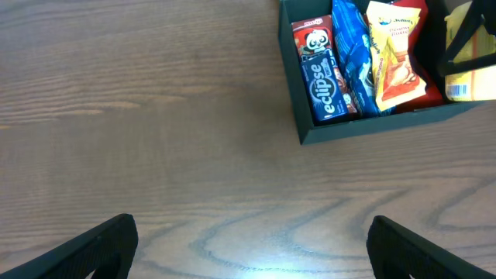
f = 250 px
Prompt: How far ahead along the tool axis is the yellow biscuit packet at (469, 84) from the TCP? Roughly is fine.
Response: 18 cm

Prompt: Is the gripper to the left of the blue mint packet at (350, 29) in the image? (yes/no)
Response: yes

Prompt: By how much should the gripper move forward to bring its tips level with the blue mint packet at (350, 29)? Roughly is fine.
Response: 28 cm

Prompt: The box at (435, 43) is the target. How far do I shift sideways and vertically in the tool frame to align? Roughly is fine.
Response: right: 25 cm, up: 4 cm

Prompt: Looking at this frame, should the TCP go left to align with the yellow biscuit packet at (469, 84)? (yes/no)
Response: no

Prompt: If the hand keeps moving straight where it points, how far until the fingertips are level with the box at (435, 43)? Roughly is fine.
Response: 28 cm

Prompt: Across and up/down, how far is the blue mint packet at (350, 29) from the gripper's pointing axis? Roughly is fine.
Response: right: 13 cm, up: 6 cm

